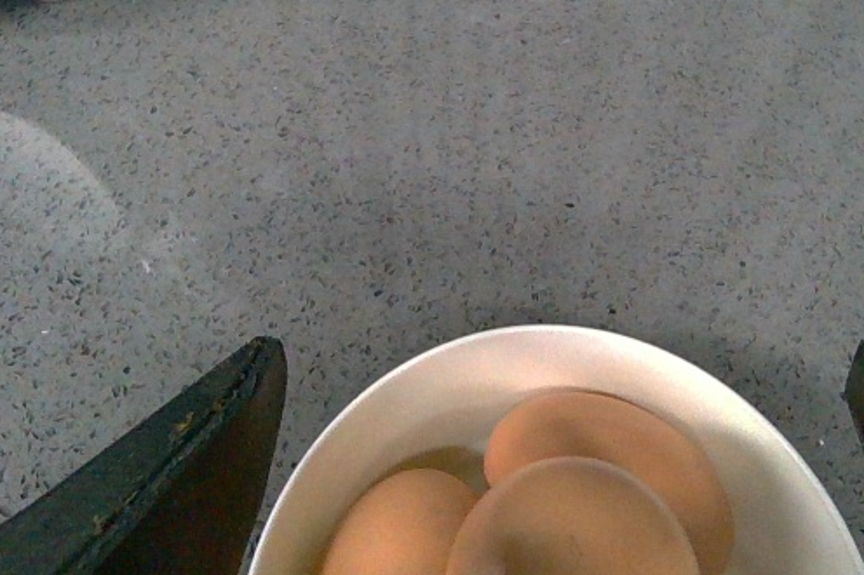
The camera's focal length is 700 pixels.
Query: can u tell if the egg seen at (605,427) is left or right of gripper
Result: Right, judging by the image.
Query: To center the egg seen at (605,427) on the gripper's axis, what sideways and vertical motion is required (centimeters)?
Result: You'd move 1.5 centimeters to the right and 4.5 centimeters down.
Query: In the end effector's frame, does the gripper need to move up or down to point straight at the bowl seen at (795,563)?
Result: Go down.
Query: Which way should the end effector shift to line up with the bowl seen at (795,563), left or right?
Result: Right, that's it.
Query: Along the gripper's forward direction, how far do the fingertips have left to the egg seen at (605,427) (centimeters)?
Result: It's 2.9 centimeters.
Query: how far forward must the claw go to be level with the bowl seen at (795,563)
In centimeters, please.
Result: Still 0.9 centimeters.
